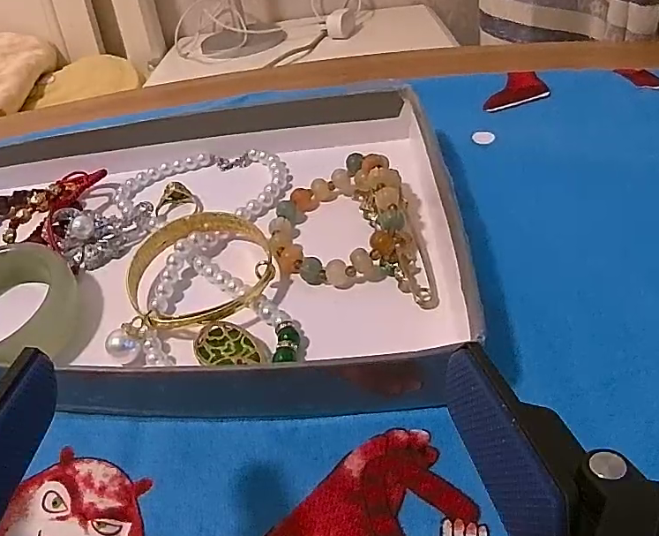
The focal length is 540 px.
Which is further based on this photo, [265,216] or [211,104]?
[211,104]

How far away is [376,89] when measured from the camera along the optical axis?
278 mm

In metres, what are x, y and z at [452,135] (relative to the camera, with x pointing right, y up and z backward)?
(0.070, 0.072, -0.294)

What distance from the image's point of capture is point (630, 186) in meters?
0.24

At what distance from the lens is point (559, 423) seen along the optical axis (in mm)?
88

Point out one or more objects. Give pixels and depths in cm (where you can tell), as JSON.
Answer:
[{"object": "gold bangle", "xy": [201, 264]}, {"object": "white pearl necklace", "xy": [267, 196]}, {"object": "thick pale green jade bangle", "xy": [11, 307]}, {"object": "green oval pendant", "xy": [228, 345], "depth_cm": 19.0}, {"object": "blue cartoon cloth", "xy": [646, 245], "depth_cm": 21.4}]

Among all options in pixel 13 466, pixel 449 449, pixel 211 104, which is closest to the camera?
pixel 13 466

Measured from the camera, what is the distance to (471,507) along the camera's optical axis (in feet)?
0.48

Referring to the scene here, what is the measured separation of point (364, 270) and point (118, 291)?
10.8 centimetres

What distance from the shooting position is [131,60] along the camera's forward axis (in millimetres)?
967

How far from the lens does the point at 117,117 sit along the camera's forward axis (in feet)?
1.13

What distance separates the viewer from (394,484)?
0.510 ft

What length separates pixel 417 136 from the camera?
0.26 metres

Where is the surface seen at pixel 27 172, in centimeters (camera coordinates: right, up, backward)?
(-18.9, 5.8, -30.1)

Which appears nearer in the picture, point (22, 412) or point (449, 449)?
point (22, 412)

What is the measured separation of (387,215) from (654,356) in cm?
11.9

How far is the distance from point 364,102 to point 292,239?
0.315 feet

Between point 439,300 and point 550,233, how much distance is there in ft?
0.22
